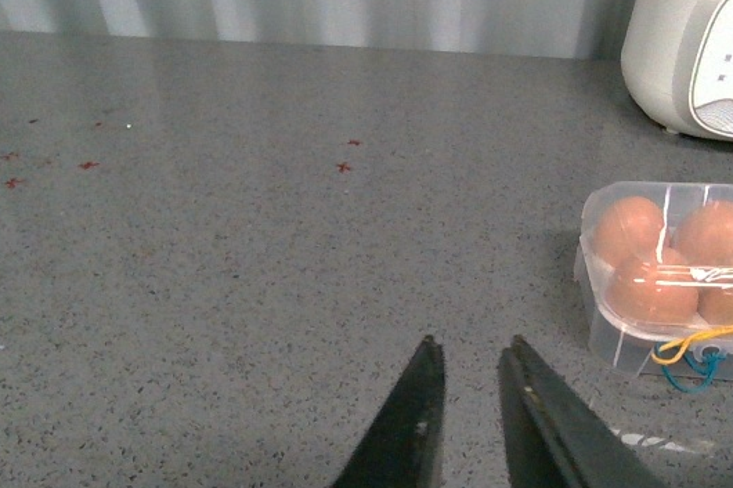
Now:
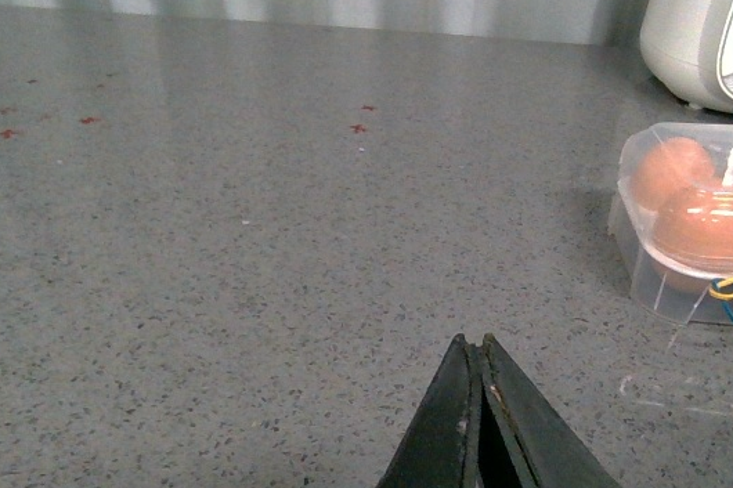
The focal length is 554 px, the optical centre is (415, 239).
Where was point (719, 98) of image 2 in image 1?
[693, 127]
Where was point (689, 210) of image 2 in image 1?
[635, 280]
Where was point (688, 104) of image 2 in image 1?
[665, 128]
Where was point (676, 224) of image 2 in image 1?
[625, 291]
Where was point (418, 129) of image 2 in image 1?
[401, 166]
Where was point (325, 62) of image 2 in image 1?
[315, 89]
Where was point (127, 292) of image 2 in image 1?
[128, 355]
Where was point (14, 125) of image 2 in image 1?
[18, 172]
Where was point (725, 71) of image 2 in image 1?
[697, 102]
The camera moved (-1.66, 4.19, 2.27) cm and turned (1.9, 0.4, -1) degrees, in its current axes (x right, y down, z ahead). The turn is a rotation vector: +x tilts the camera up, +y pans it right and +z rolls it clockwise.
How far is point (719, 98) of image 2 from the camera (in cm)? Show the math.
Same point in image 1: (693, 127)
Lens distortion: small
Corrected for the turn = (693, 127) rotated by (-1.9, -0.4, 1) degrees = (688, 151)
Parallax in y = 151 - 98 = 53 px
Pixels from centre = 151 - 239 = -88 px
Depth = (focal length · move down - pixels from centre · move ahead) / parallax = (554 · 4.19 - (-88) · 2.27) / 53 = (2321.26 - (-199.76)) / 53 = 2521.02 / 53 = 47.6 cm
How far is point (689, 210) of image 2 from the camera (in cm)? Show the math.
Same point in image 1: (635, 280)
Lens distortion: small
Corrected for the turn = (635, 280) rotated by (-1.9, -0.4, 1) degrees = (630, 302)
Parallax in y = 302 - 210 = 92 px
Pixels from centre = 302 - 239 = 63 px
Depth = (focal length · move down - pixels from centre · move ahead) / parallax = (554 · 4.19 - 63 · 2.27) / 92 = (2321.26 - 143.01) / 92 = 2178.25 / 92 = 23.7 cm
